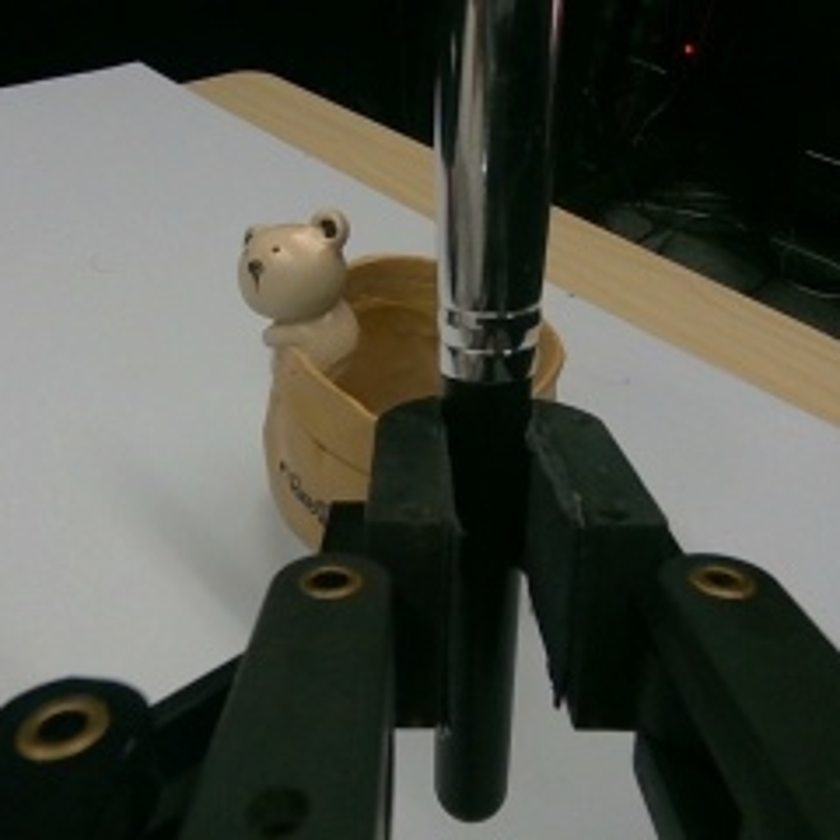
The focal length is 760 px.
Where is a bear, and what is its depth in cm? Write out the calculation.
Position in the image: (292, 267)
Opposite edges: (291, 224), (301, 353)
Span in the image = √((301 − 291)² + (353 − 224)²) = 129 px
Actual span ≈ 3.1 cm
Depth = focal length × actual span ÷ span in the image = 760 × 3.1 ÷ 129 = 18.3 cm
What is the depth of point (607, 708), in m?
0.076
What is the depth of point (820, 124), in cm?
171.4
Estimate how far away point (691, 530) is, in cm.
25.3
